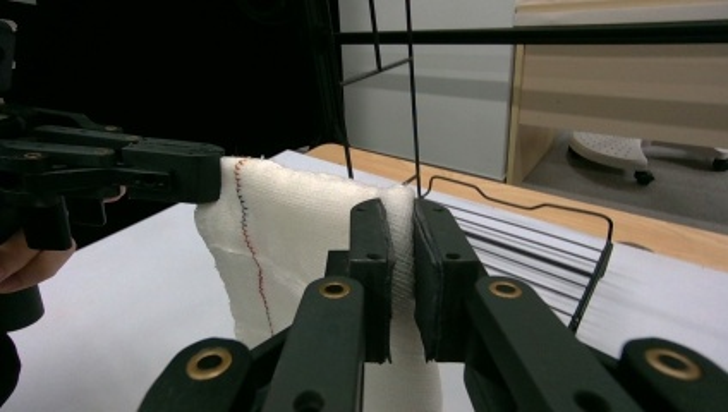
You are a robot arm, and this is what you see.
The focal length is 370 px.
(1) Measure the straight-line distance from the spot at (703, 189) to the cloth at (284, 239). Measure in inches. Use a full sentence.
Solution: The real-world distance between the spot at (703, 189) and the cloth at (284, 239) is approximately 75.1 inches.
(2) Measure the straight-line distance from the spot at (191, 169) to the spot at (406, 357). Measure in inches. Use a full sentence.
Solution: The real-world distance between the spot at (191, 169) and the spot at (406, 357) is approximately 4.9 inches.
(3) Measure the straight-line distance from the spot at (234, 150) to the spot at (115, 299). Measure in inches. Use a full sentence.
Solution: The real-world distance between the spot at (234, 150) and the spot at (115, 299) is approximately 47.7 inches.
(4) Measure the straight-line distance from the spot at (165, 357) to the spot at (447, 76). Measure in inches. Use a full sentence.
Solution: The real-world distance between the spot at (165, 357) and the spot at (447, 76) is approximately 56.9 inches.
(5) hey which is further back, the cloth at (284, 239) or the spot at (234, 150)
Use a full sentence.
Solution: Of the cloth at (284, 239) and the spot at (234, 150), the one sitting further away is the spot at (234, 150).
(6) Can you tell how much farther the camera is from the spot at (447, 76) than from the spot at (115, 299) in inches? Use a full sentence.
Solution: How much farther the spot at (447, 76) is than the spot at (115, 299) from the camera: 43.5 inches.
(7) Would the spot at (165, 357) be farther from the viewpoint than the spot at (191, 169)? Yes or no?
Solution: yes
